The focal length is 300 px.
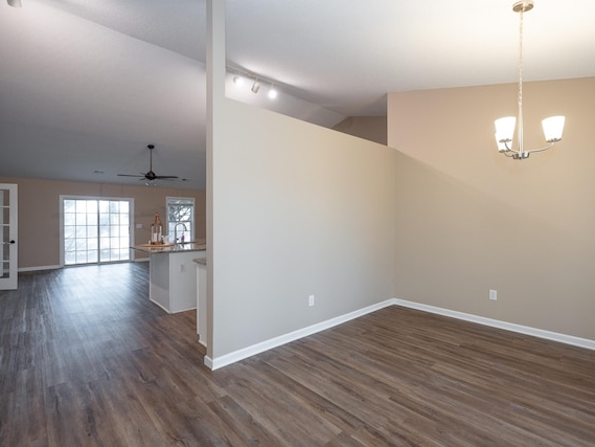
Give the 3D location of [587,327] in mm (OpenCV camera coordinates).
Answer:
(3052, 1090, 3197)

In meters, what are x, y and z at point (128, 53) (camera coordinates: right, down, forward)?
(-2.15, -2.15, 3.83)

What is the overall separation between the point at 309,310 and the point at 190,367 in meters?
1.36

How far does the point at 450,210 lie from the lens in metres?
4.10

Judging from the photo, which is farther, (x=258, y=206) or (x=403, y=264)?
(x=403, y=264)

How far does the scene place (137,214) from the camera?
9436 mm

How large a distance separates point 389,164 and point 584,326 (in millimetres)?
2877

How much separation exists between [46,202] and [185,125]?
513 cm

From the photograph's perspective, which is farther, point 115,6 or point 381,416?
point 115,6

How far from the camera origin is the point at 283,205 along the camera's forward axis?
3.17 m

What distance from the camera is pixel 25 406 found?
6.84ft

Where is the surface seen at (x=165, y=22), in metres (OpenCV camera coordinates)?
(-1.33, -2.03, 3.04)

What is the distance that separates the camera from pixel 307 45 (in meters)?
3.19

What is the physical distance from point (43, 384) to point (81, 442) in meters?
0.95

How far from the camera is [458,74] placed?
363 centimetres

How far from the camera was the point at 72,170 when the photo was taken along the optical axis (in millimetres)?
7394

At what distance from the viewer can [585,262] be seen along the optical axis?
3216 mm

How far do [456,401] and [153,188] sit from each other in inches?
385

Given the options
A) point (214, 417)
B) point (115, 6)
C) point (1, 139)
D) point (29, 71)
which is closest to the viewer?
point (214, 417)

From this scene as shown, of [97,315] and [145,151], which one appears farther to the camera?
[145,151]

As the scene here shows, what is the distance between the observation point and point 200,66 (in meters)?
4.17

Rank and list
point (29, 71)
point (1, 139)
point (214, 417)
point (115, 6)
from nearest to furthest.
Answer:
1. point (214, 417)
2. point (115, 6)
3. point (29, 71)
4. point (1, 139)

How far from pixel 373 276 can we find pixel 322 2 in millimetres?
3262
